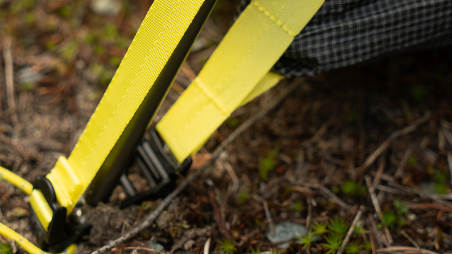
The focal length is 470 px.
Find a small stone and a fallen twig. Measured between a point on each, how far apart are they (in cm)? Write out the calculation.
Small stone: at (286, 233), depth ≈ 23.3 cm
Fallen twig: at (390, 141), depth ≈ 26.6 cm
Difference in the image plane ≈ 7.8 cm
Depth difference = 26.6 - 23.3 = 3.3 cm
Total distance = √(difference in the image plane² + depth difference²) = √(7.8² + 3.3²) = 8.5 cm
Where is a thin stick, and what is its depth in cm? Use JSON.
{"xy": [10, 78], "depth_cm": 27.6}
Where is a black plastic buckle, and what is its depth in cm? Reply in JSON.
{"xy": [154, 170], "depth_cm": 22.6}
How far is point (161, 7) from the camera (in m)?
0.186
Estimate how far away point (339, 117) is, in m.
0.275
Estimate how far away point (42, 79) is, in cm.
28.0
